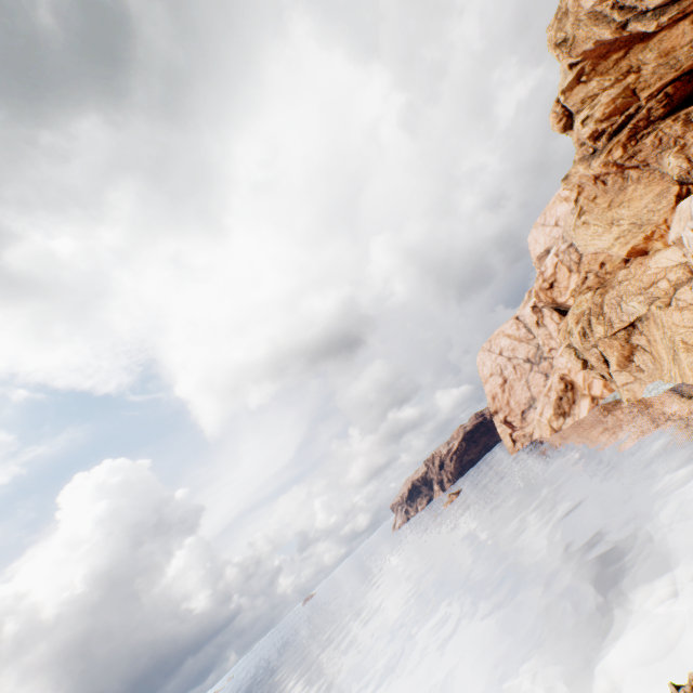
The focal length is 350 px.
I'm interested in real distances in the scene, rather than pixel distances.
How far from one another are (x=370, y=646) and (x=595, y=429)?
149 ft

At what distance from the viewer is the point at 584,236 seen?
180 feet

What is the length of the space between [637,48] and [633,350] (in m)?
35.9

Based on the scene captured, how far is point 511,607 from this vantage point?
28109mm

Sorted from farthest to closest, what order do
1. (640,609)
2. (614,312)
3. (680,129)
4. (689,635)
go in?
(614,312) > (680,129) > (640,609) > (689,635)

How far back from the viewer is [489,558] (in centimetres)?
4134

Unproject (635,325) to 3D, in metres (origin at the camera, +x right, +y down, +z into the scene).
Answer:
(40.60, -2.97, 48.75)

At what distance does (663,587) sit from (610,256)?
5647 cm

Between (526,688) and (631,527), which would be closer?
(526,688)

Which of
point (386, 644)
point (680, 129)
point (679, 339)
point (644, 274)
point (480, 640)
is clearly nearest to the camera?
point (480, 640)

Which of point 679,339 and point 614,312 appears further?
point 614,312

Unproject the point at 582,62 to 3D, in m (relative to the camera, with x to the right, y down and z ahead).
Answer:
(22.22, -26.81, 32.69)

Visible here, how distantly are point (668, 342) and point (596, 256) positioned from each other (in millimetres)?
29436

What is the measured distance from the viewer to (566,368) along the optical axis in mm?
70938

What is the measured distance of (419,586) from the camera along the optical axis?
2191 inches

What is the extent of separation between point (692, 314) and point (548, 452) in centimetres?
3277

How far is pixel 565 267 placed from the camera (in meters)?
71.0

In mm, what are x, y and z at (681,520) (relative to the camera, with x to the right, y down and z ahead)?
(20477, 10619, 21172)

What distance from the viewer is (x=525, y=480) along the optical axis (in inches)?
2327

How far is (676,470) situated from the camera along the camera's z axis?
26.1 meters

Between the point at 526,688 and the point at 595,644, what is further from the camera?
the point at 526,688

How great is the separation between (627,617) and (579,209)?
53091 mm

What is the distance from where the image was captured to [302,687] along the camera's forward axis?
199 feet
